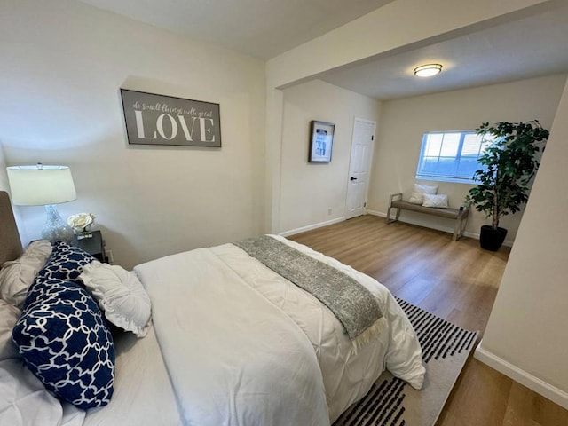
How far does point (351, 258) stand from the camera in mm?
3043

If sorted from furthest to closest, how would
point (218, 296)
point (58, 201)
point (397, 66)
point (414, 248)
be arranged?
1. point (414, 248)
2. point (397, 66)
3. point (58, 201)
4. point (218, 296)

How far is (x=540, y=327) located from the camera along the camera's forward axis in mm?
1362

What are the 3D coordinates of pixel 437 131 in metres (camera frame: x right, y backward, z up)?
(2.78, -4.11, 1.47)

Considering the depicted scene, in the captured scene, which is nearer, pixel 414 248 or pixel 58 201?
pixel 58 201

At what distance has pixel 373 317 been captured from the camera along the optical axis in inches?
48.9

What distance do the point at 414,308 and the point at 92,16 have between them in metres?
3.77

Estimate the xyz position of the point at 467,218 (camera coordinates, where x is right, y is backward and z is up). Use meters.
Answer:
(3.21, -3.96, -0.10)

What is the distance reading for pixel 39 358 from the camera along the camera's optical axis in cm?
63

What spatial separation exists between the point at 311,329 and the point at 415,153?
14.9 ft

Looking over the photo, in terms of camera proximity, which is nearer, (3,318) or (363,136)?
(3,318)

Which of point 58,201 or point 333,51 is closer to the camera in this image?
point 58,201

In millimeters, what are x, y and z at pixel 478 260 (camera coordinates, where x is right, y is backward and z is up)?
(2669, -3102, -651)

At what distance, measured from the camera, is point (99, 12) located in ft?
6.18

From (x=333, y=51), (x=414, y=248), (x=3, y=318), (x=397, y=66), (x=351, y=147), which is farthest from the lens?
(x=351, y=147)

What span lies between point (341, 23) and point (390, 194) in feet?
11.9

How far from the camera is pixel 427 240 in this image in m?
3.74

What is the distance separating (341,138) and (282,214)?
184 cm

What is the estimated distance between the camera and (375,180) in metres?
5.14

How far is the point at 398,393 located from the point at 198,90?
10.2 feet

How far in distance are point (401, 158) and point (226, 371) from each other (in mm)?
4954

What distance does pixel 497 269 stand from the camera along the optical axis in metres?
2.86

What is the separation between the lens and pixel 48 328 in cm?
65
